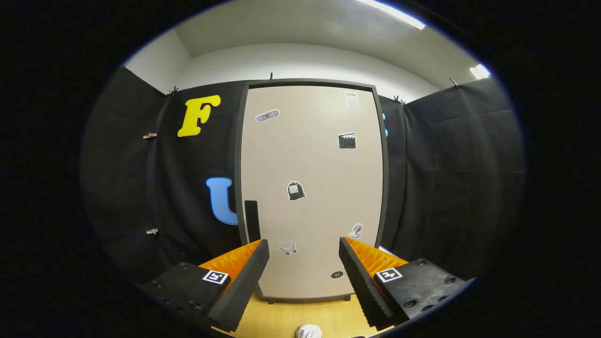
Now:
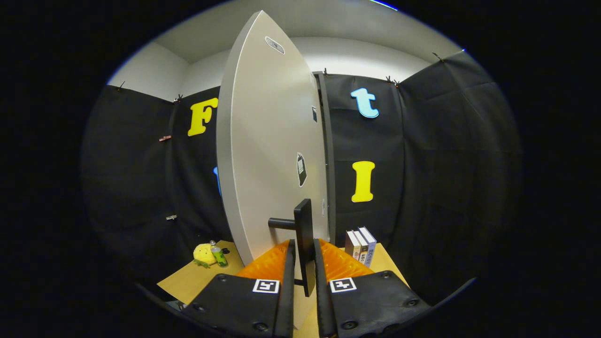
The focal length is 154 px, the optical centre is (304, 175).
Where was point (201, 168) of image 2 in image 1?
[189, 176]
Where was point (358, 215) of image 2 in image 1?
hidden
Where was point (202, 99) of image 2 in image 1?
[200, 95]
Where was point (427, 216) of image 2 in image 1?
[426, 231]
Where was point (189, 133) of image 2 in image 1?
[180, 133]
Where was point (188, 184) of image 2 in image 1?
[174, 194]
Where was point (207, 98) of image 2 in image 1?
[207, 95]
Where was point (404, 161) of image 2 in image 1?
[405, 180]
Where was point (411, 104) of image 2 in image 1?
[415, 126]
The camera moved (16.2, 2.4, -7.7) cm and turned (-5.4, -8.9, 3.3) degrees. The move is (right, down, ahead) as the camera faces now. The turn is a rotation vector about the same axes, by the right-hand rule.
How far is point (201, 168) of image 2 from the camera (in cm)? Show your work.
Match in image 1: (189, 176)
Lens distortion: too large to triangulate
Estimated depth: about 84.6 cm
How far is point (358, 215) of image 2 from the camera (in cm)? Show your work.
Match in image 1: hidden, so can't triangulate
Estimated depth: about 89.8 cm
